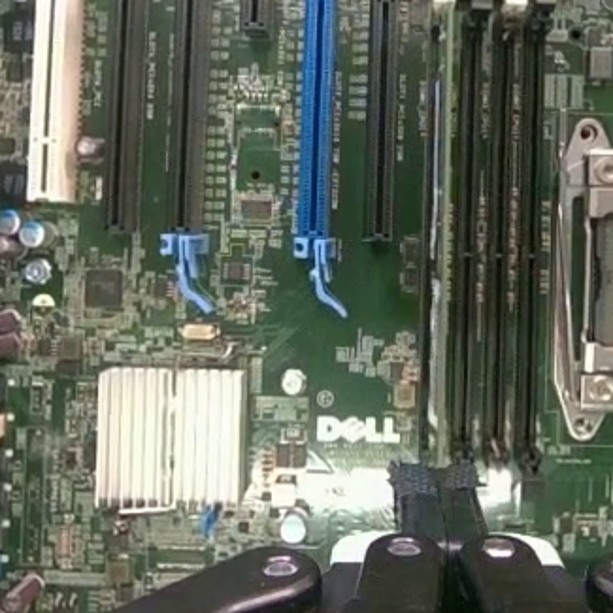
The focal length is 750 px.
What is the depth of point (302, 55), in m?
0.240
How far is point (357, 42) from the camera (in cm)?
24.6
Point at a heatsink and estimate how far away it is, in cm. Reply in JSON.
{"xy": [170, 425], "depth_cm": 23.1}
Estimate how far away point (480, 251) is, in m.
0.242
